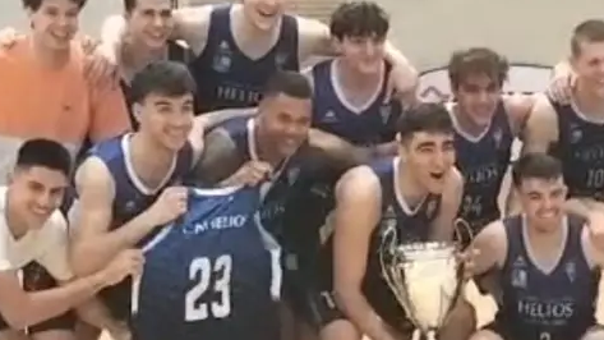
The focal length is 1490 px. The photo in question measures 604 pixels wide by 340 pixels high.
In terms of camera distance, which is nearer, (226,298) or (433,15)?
(226,298)

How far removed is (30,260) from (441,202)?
1293 mm

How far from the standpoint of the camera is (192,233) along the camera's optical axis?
4.36 m

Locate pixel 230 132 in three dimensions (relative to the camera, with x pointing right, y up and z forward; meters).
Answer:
(-0.22, 0.12, 4.65)

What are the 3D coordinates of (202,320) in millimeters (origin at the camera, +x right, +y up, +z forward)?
(-293, -442, 4378)

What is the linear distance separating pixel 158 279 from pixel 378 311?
775 mm

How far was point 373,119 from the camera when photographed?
4.84m

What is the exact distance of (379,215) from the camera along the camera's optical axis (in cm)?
452

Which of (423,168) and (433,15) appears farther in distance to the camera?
(433,15)

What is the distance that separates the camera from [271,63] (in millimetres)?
4912

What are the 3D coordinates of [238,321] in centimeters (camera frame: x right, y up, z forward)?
(-19, -45, 442)

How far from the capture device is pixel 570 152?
493 cm

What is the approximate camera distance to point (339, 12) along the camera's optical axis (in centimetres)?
474

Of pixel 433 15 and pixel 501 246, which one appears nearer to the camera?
pixel 501 246

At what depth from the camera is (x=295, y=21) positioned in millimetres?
4999

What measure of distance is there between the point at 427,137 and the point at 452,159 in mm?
147

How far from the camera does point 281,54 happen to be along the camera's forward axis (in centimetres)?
492

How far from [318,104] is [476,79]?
1.72 ft

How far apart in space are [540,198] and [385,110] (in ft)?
2.09

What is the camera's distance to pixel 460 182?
4.66m

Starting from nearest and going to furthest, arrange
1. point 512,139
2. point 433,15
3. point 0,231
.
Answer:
point 0,231 → point 512,139 → point 433,15

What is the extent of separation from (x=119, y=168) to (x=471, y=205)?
123cm

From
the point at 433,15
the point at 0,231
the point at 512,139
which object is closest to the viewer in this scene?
the point at 0,231
